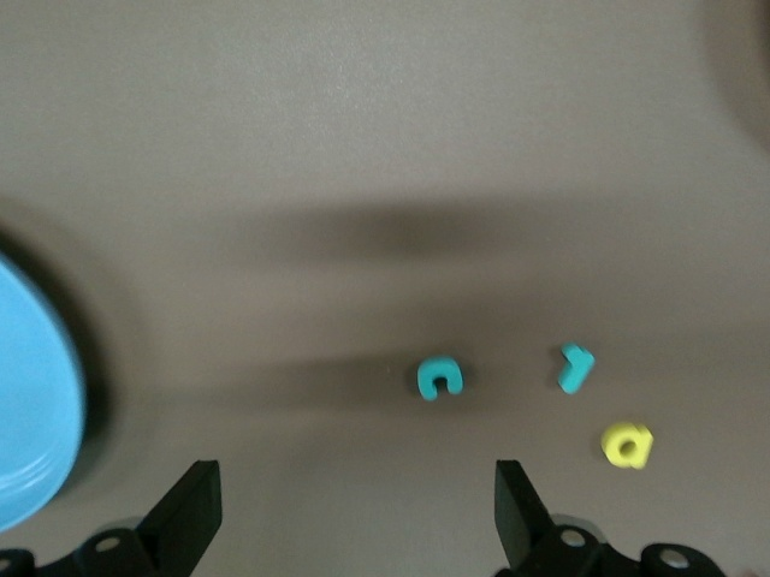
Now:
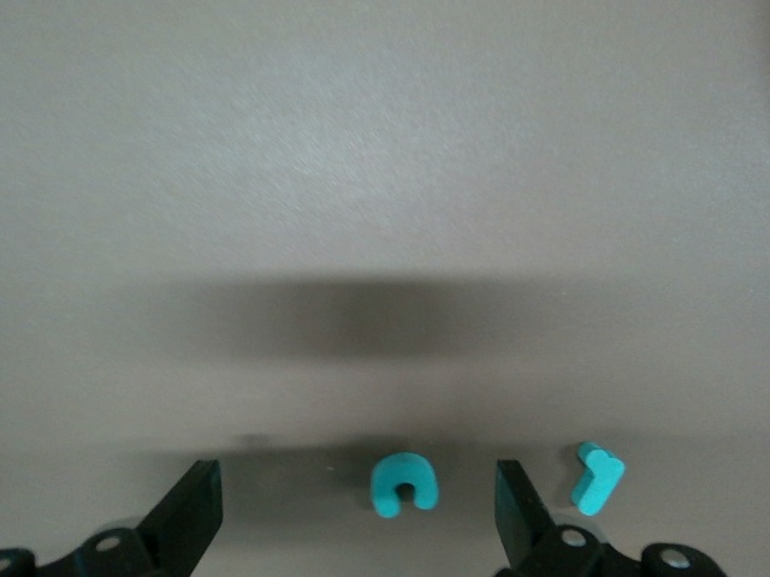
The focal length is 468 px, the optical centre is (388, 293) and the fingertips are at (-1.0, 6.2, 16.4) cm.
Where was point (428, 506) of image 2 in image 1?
[457, 392]
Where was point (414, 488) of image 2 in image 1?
[447, 380]
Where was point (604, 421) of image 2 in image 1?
[580, 327]
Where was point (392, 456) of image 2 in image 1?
[430, 358]
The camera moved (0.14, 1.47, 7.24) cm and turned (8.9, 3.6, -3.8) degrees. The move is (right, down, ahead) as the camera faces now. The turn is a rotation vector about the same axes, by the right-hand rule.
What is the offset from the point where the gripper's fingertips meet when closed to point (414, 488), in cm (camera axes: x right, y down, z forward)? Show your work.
Same point in image 1: (447, 380)
Lens distortion: small
With the camera's turn undone = (447, 380) rotated by (-8.9, -3.6, 3.8) degrees = (411, 460)
Disparity in y = 460 - 488 = -28 px
Pixels from centre = 460 - 293 = 167 px
Depth = (focal length · move down - pixels from centre · move ahead) / disparity = (468 · 1.47 - 167 · 7.24) / (-28) = (687.96 - 1209.08) / (-28) = -521.12 / (-28) = 18.6 cm
Right of the camera = (x - centre x) · depth / focal length = (414 - 388) · 18.6 / 468 = 1.0 cm
Down from the camera = (y - centre y) · depth / focal length = (488 - 293) · 18.6 / 468 = 7.8 cm
From the fingertips = (right, down, depth) - fingertips = (1.0, 7.8, 18.6) - (-1.0, 6.2, 16.4) = (2.0, 1.6, 2.2) cm
Would the fingertips close on that exact spot? no
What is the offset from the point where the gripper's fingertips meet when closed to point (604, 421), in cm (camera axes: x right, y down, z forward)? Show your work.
Same point in image 1: (580, 327)
Lens distortion: small
With the camera's turn undone = (580, 327) rotated by (-8.9, -3.6, 3.8) degrees = (546, 412)
Disparity in x = 546 - 604 = -58 px
Pixels from centre = 546 - 388 = 158 px
Depth = (focal length · move right - pixels from centre · move ahead) / disparity = (468 · 0.14 - 158 · 7.24) / (-58) = (65.52 - 1143.92) / (-58) = -1078.4 / (-58) = 18.6 cm
Right of the camera = (x - centre x) · depth / focal length = (604 - 388) · 18.6 / 468 = 8.6 cm
Down from the camera = (y - centre y) · depth / focal length = (421 - 293) · 18.6 / 468 = 5.1 cm
From the fingertips = (right, down, depth) - fingertips = (8.6, 5.1, 18.6) - (-1.0, 6.2, 16.4) = (9.6, -1.1, 2.2) cm
Would the fingertips close on that exact spot? no
